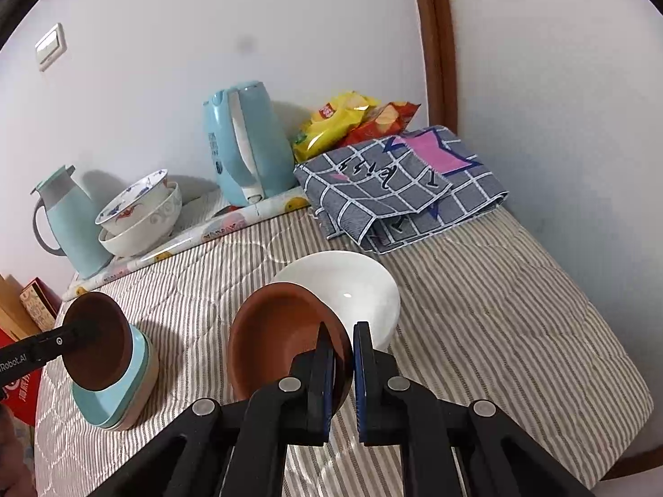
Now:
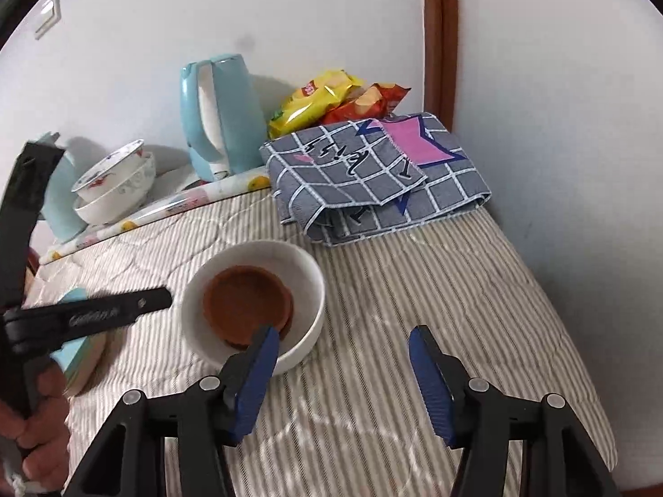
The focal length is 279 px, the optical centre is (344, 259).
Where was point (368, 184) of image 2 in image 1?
[402, 195]
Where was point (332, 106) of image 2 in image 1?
[352, 126]
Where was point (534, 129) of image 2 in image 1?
[535, 130]
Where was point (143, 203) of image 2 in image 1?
[172, 232]
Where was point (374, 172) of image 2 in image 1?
[405, 184]
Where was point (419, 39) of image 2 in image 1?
[419, 56]
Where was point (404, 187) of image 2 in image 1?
[434, 195]
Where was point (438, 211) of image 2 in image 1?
[466, 214]
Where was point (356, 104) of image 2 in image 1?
[377, 123]
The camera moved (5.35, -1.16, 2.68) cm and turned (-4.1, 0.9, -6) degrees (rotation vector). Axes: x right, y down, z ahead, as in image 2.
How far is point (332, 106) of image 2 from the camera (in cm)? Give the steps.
Match in image 1: (352, 126)
Lens distortion: too large to triangulate
Depth by eye ≈ 40.7 cm
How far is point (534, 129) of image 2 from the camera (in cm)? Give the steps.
Match in image 1: (535, 130)
Lens distortion: too large to triangulate
Depth by eye ≈ 31.6 cm
